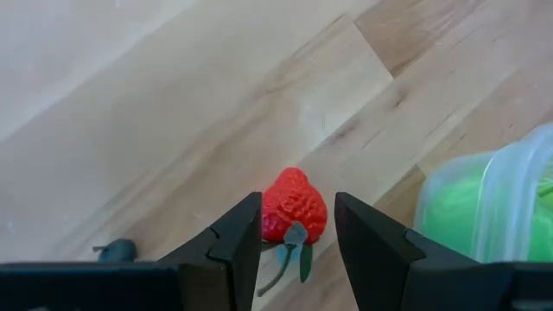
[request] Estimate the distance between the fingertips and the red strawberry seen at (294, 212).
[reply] 1.4 centimeters away.
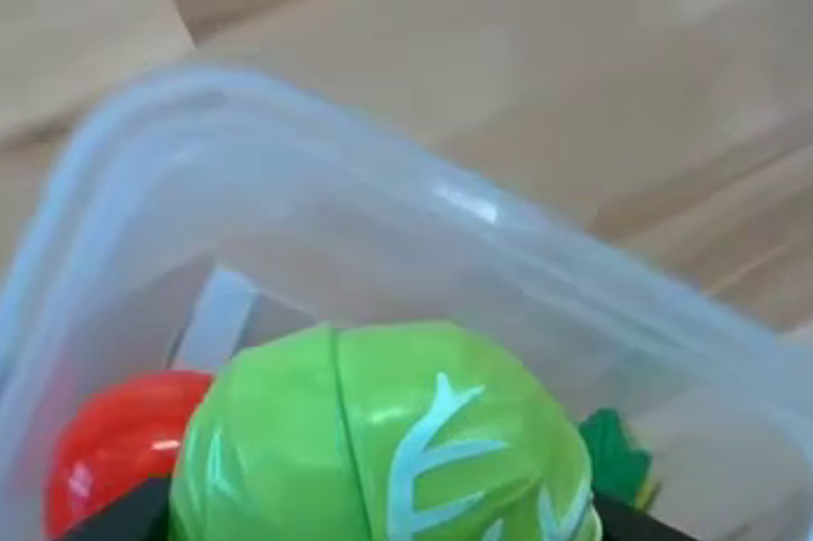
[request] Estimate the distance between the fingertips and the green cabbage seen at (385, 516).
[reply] 3.4 centimeters away.
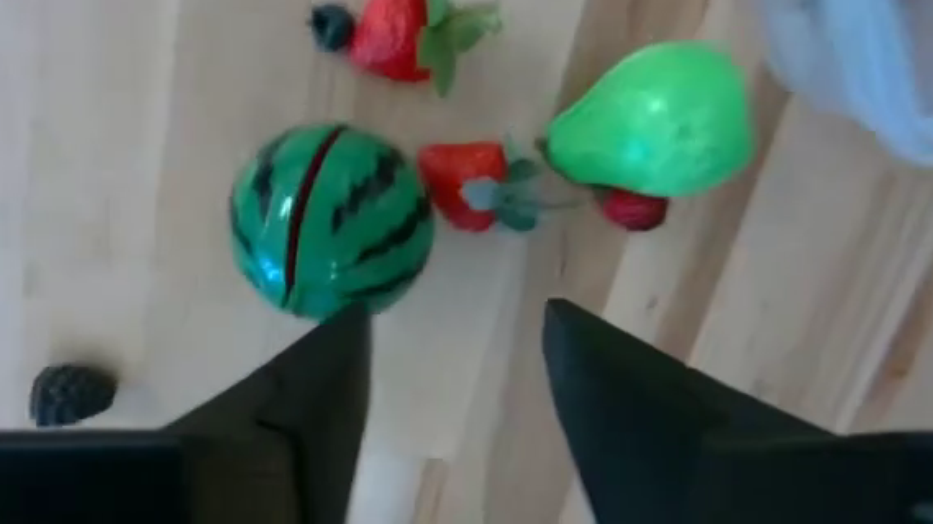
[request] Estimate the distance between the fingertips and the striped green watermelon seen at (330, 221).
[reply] 4.3 centimeters away.
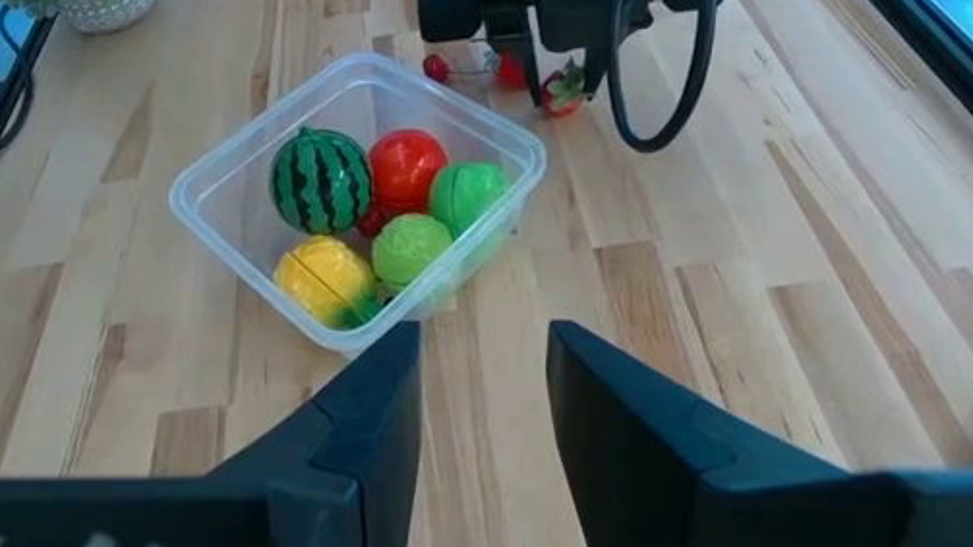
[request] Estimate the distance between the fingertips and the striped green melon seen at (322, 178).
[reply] 27.9 centimeters away.
